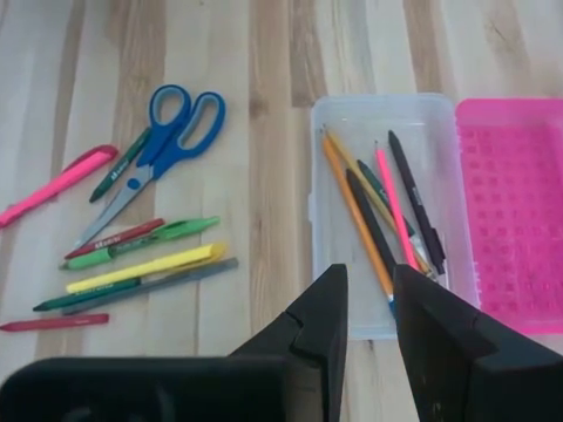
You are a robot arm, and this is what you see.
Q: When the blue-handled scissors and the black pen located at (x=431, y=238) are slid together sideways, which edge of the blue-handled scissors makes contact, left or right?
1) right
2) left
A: 1
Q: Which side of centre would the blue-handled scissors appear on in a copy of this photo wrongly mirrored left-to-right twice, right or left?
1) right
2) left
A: 2
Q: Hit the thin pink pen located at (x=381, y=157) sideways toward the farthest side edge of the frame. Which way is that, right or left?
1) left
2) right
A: 1
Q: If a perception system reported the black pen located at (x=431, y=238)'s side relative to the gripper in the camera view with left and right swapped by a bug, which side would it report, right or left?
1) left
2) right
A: 1
